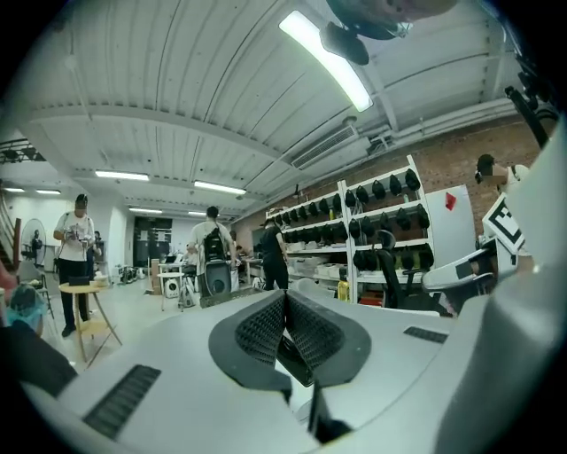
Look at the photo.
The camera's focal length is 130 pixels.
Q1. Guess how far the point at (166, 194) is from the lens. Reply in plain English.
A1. Close to 11.8ft.

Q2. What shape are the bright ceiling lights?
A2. Long, thin rectangles

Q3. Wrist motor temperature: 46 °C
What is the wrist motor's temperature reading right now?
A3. 46 °C

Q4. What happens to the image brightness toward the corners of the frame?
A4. It fades to black

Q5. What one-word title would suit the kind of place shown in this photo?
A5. Workshop

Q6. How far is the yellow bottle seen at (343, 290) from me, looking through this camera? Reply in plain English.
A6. Roughly 1.7ft.

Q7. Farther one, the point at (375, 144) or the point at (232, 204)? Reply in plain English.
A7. The point at (232, 204), I'd say.

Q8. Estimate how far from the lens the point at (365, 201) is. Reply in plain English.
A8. It's roughly 5.6ft from the lens.

